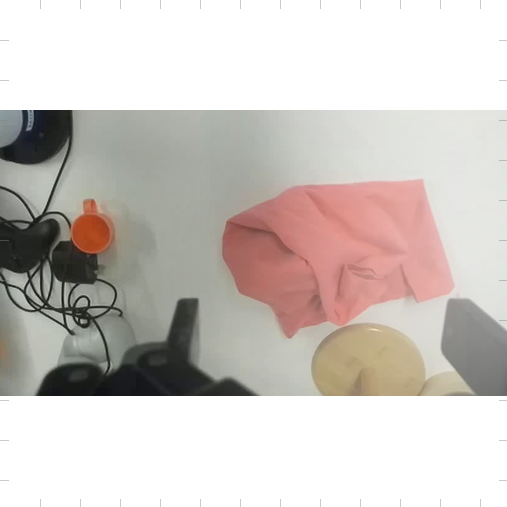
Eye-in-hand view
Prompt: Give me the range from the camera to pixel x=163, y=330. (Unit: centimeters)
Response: around 75.4 centimetres

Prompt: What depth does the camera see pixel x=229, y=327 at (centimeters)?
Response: around 73.2 centimetres

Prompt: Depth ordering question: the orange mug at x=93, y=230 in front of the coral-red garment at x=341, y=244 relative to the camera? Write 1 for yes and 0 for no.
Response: 0

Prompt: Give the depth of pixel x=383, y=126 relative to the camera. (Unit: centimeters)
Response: around 56.7 centimetres

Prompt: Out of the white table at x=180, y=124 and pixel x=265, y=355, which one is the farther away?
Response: pixel x=265, y=355

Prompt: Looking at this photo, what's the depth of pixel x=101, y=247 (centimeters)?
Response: around 65.1 centimetres

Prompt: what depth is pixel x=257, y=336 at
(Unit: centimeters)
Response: around 73.0 centimetres

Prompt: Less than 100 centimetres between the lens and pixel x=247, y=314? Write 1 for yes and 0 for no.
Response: 1

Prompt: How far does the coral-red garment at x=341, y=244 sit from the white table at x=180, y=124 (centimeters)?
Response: around 26.7 centimetres

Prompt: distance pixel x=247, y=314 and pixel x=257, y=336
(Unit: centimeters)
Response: around 4.2 centimetres

